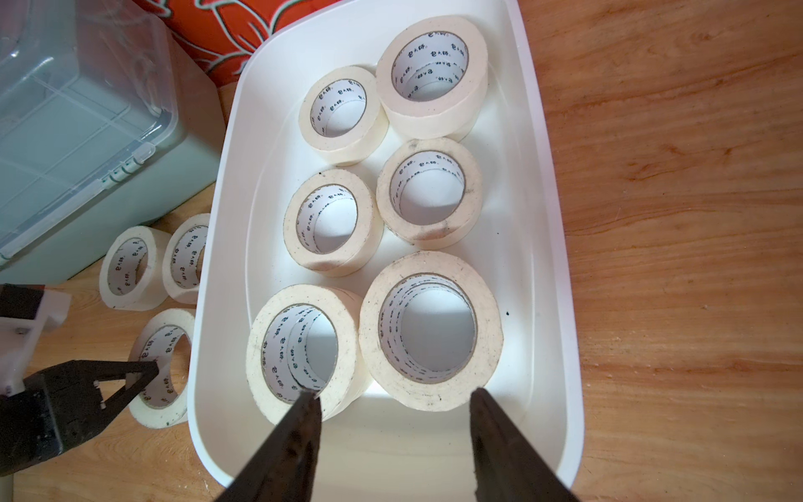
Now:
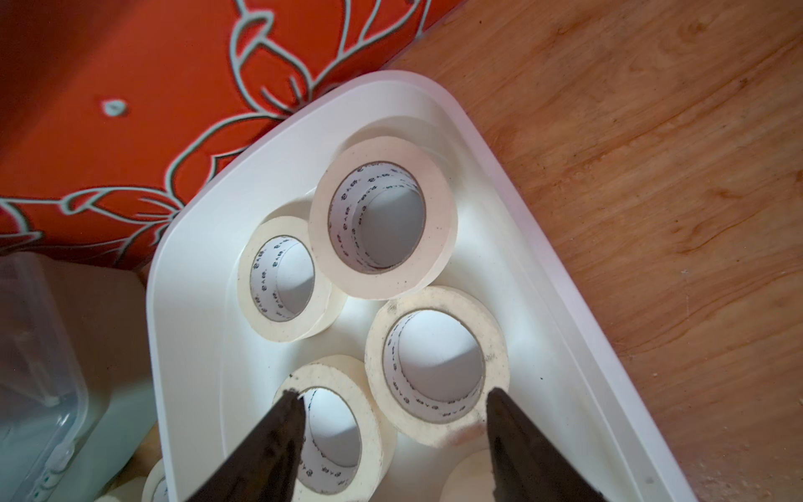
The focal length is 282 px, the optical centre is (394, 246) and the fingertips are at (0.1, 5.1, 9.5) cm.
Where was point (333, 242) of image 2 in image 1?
[392, 77]
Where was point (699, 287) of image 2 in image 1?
[631, 204]
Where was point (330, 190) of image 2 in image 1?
[403, 42]
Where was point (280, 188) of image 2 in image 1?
[358, 45]
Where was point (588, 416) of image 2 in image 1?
[521, 266]
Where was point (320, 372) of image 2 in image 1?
[343, 175]
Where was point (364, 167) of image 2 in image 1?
[434, 34]
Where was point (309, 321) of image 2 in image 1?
[348, 141]
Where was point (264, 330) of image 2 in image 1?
[311, 139]
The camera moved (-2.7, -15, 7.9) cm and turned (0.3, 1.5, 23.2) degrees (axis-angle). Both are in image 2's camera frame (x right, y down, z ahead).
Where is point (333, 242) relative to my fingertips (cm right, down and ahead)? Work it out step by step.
Same point in image 1: (392, 77)
Lens distortion: small, but non-square pixels can throw off triangulation
Depth ≈ 22.5 cm
Right of the camera = (x - centre x) × depth / focal length = (333 - 394) × 22.5 / 282 = -4.9 cm
Down from the camera = (y - centre y) × depth / focal length = (242 - 246) × 22.5 / 282 = -0.3 cm
From the fingertips = (right, down, depth) - fingertips = (-4.9, -0.3, 22.5) - (0.1, 5.1, 9.5) = (-5.0, -5.4, 13.0) cm
Would the fingertips close on that exact spot? no
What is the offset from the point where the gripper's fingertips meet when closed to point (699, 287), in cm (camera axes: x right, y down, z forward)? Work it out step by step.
Same point in image 1: (631, 204)
Lens distortion: small
Without the rotation = (631, 204) rotated by (-0.3, -1.5, -23.2) degrees = (584, 120)
Shift in y = 120 - 287 = -167 px
Pixels from centre = 120 - 246 = -126 px
Depth = (focal length × move down - pixels from centre × move ahead) / shift = (282 × (-15) - (-126) × 7.9) / (-167) = (-4230 - (-995.4)) / (-167) = -3234.6 / (-167) = 19.4 cm
Right of the camera ≈ 21.1 cm
Down from the camera ≈ 2.6 cm
From the fingertips = (right, down, depth) - fingertips = (21.1, 2.6, 19.4) - (0.1, 5.1, 9.5) = (21.0, -2.5, 9.9) cm
Would the fingertips close on that exact spot? no
